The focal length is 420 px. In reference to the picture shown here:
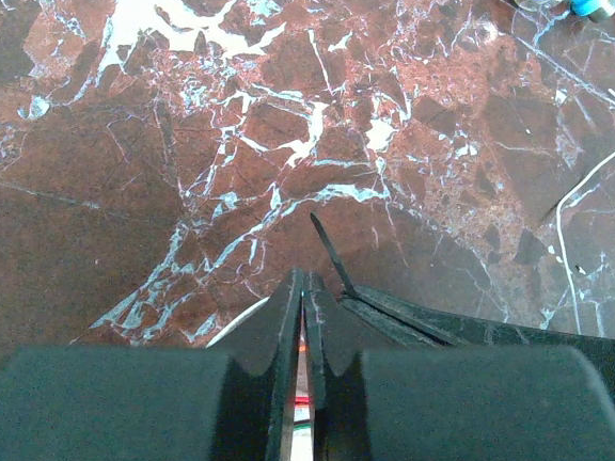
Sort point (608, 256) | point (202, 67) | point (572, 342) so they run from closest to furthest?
point (572, 342), point (202, 67), point (608, 256)

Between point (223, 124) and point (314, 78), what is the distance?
0.194 feet

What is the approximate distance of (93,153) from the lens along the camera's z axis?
0.175m

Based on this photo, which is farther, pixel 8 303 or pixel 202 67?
pixel 202 67

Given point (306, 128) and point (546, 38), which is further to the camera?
point (546, 38)

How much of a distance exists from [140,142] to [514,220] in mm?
227

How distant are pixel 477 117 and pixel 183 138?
18.8 centimetres

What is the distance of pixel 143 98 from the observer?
18.6cm

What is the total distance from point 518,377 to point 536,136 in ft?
1.002

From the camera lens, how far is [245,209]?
0.198 metres

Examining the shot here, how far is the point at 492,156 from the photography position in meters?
0.270

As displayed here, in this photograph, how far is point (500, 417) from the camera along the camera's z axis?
1.21 inches

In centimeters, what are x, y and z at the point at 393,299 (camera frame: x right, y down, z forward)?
(3.7, 3.0, 18.2)

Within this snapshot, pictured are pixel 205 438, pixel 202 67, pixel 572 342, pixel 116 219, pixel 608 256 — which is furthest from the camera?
pixel 608 256

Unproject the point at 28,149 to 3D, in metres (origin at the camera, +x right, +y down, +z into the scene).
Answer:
(-0.112, -0.032, 0.165)

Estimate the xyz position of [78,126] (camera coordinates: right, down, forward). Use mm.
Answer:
(-97, -44, 174)

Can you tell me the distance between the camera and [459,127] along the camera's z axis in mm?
262

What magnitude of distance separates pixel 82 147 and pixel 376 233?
0.146m

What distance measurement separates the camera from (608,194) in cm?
31.3

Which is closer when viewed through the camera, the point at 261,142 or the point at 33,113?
the point at 33,113

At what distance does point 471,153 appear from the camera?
0.862ft

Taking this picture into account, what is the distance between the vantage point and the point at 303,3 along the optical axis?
229mm

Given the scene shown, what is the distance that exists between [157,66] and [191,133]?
0.114ft
